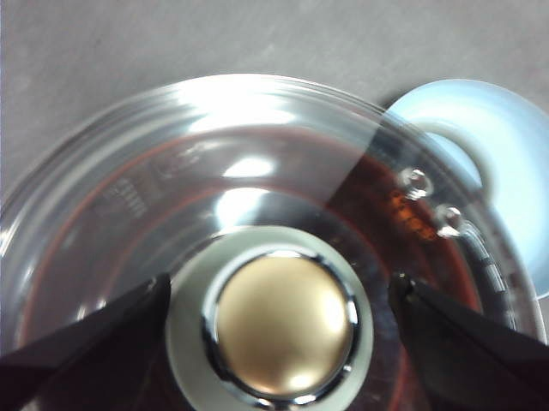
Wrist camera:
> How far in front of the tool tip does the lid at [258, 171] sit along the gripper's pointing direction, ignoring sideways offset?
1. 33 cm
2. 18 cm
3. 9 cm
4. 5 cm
3.
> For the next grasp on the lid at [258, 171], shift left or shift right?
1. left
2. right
1.
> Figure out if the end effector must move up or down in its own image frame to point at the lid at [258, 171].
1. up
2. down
1.
